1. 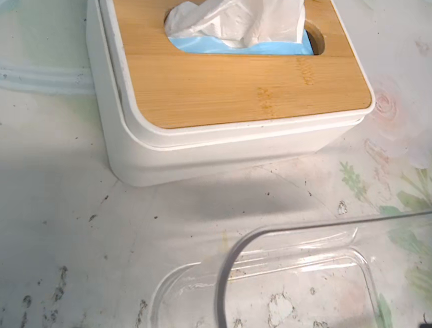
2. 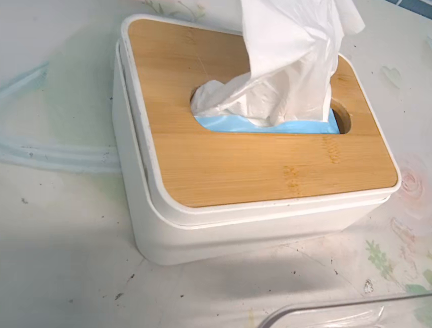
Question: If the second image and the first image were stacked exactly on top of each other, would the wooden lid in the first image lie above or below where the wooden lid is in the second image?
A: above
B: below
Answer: A

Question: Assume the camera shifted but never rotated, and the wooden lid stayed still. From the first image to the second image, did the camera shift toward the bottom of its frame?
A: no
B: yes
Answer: A

